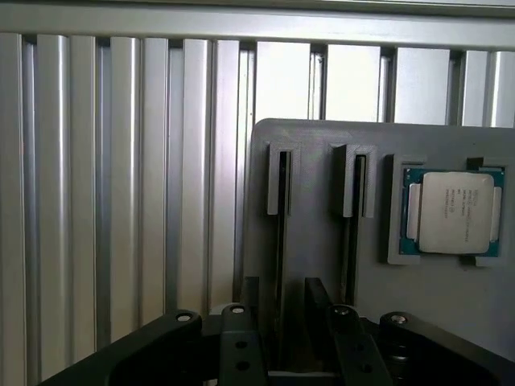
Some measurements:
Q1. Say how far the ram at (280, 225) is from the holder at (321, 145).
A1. Roughly 0.049 metres in a straight line.

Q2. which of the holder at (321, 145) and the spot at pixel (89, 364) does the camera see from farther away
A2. Looks like the holder at (321, 145).

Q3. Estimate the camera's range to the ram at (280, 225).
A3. The camera is 0.171 metres from the ram at (280, 225).

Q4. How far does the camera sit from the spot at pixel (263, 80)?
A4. Depth: 0.180 metres.

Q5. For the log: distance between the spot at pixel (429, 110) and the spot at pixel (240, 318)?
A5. About 0.158 metres.

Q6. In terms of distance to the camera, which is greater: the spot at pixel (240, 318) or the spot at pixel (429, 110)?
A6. The spot at pixel (429, 110), I'd say.

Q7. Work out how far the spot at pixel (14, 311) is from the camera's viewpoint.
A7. 0.184 metres, roughly.

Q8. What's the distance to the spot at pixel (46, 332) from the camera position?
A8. The camera is 0.184 metres from the spot at pixel (46, 332).

